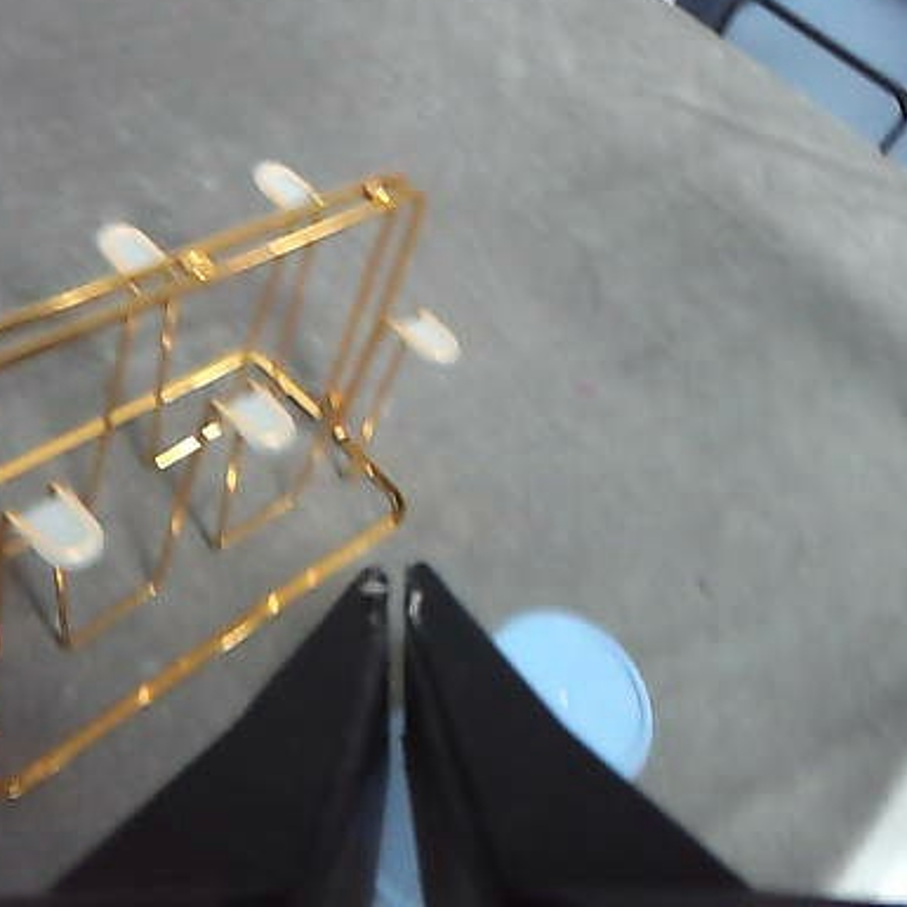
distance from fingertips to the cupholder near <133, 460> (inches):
16.7
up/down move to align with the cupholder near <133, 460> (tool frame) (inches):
6.6 down
